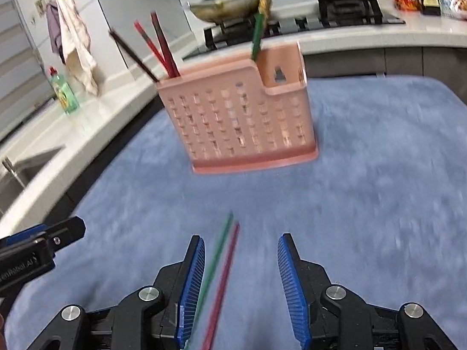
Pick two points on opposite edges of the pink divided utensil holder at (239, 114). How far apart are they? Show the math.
Real size: about 16.0 cm
Edge pixels: (227, 56), (246, 170)
Apparent size = sqrt((246 - 227)^2 + (170 - 56)^2) = 116 px
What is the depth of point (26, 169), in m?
0.660
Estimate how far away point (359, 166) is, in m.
0.308
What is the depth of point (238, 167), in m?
0.369
